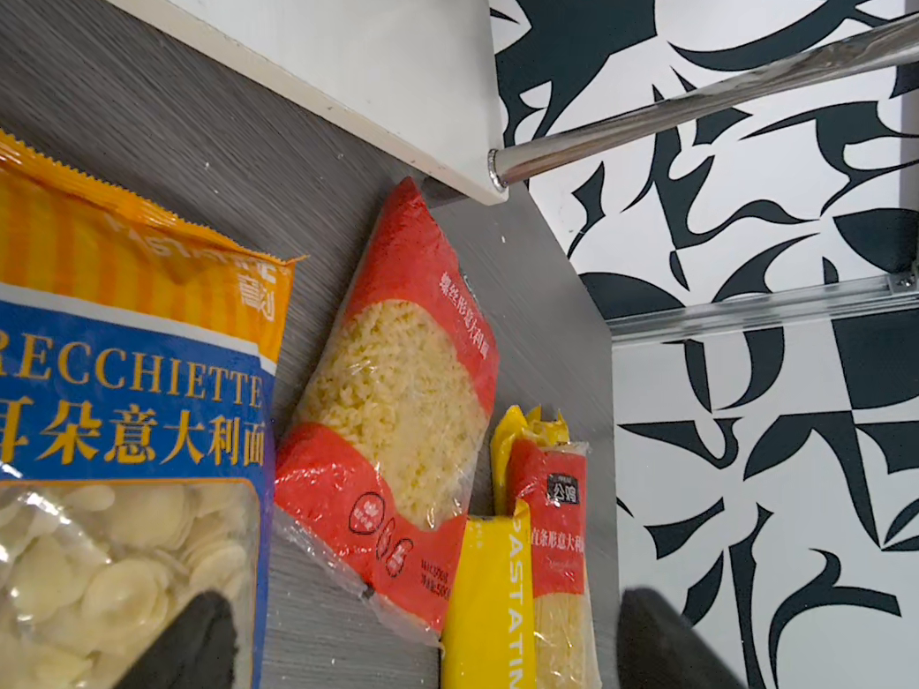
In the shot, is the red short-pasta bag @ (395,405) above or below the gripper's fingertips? Above.
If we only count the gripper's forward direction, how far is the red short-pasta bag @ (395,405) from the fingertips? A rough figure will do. 20 cm.
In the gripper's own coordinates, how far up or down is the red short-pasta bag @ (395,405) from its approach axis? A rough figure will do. Down 11 cm.
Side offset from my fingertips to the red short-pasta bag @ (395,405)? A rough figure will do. Left 1 cm.
